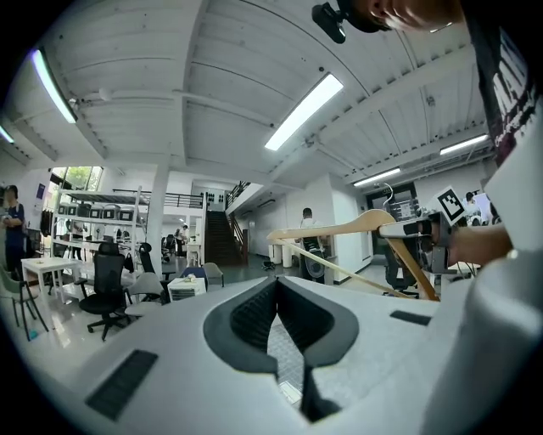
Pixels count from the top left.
nearer the camera, point 355,170 or point 293,217	point 355,170
nearer the camera, point 288,127 or point 328,124	point 288,127
nearer the camera, point 270,228 or point 221,165	point 221,165
viewer distance to point 285,184	11.3 feet
